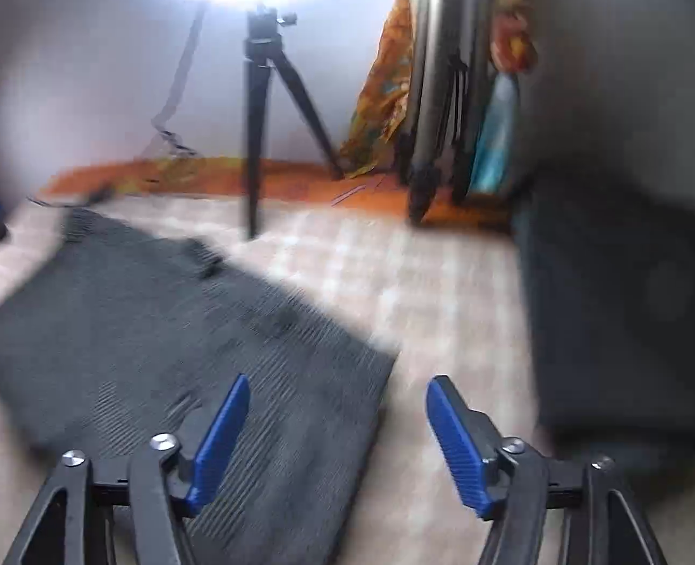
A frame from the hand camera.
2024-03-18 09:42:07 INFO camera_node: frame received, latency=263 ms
**Question:** What depth would a depth sensor at the camera report for the checked beige cover seen at (417,282)? Report lengths in mm.
**Answer:** It's roughly 247 mm from the lens.

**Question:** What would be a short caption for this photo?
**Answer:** Open gripper above cloth and a tripod

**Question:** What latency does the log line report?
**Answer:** The log line reports a latency of 263 ms.

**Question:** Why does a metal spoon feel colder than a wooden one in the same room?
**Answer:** Metal conducts heat away from your hand faster than wood does.

**Question:** the depth at point (454,96)? Report lengths in mm.
**Answer:** That's 221 mm.

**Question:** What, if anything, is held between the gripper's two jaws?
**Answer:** Nothing is held between the gripper's jaws.

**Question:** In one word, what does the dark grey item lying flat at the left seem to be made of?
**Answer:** Fabric

**Question:** Find the real distance, not the image one, between the checked beige cover seen at (417,282) and point (407,38). Report lengths in mm.
**Answer:** Estimated: 207 mm.

